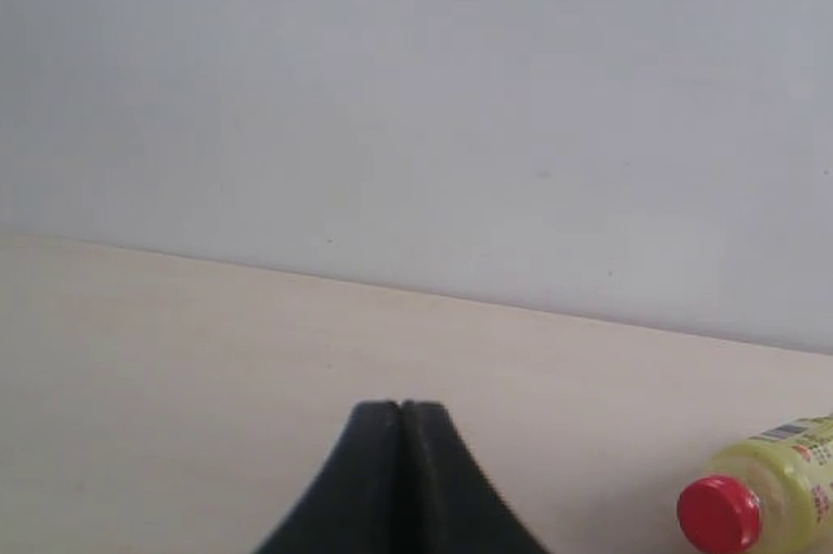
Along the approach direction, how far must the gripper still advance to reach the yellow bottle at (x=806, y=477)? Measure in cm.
26.3 cm
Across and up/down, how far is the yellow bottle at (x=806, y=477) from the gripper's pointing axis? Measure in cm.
Right: 22.0 cm, then down: 19.7 cm
